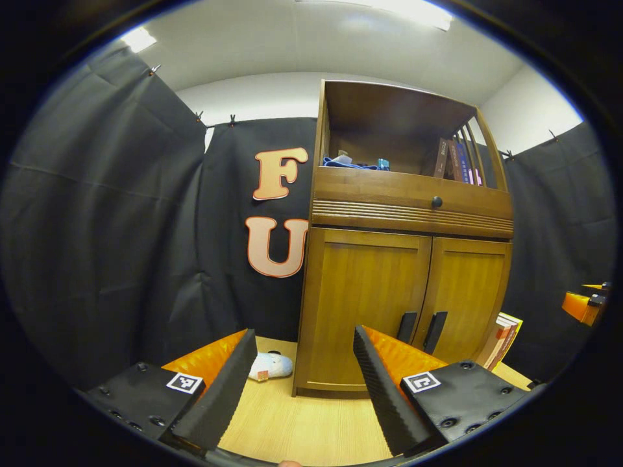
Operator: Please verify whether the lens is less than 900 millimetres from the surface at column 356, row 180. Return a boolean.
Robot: True
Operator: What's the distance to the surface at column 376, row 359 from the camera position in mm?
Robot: About 94 millimetres.
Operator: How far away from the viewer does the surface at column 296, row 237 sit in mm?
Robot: About 968 millimetres.
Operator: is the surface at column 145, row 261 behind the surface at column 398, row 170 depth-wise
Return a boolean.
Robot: False
